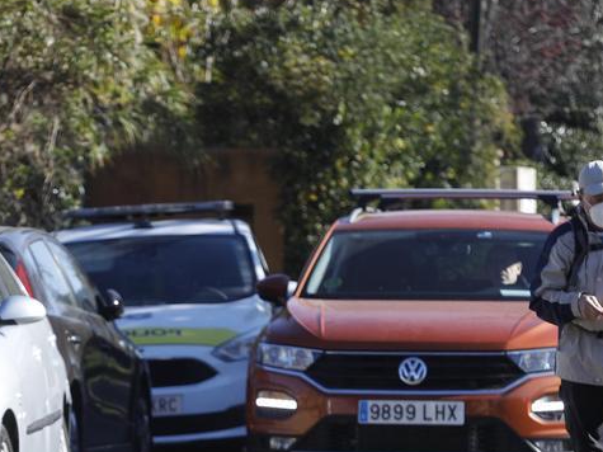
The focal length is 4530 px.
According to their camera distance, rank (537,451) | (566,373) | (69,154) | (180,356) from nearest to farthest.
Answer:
(566,373) < (537,451) < (180,356) < (69,154)

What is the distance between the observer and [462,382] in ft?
79.4

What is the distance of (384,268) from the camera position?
1054 inches

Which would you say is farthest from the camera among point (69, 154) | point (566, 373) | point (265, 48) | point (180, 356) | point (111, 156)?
point (265, 48)

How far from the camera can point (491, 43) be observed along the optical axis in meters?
77.3

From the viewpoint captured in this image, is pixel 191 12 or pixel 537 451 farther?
pixel 191 12

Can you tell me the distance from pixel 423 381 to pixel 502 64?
53.2 metres

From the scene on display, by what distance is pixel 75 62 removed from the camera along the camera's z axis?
3757 centimetres

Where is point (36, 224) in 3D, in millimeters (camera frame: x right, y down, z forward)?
(-2593, -19, 44189)

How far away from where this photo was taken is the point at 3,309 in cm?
1946

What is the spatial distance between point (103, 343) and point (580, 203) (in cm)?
729

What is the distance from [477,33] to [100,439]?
117 feet

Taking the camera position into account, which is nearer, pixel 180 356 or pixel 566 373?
pixel 566 373

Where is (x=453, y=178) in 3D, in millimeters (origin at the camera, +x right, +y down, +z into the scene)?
(2002, -626, 59644)

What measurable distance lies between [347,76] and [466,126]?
7.22 feet

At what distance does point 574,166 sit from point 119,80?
37649 mm

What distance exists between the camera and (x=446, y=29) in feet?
203

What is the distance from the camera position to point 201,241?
1314 inches

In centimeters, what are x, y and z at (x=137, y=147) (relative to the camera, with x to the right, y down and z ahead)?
(-215, -103, 5947)

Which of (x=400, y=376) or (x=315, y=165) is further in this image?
(x=315, y=165)

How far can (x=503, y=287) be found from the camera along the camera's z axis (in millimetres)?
26273

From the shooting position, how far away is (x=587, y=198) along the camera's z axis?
19.0 m

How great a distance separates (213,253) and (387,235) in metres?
6.15
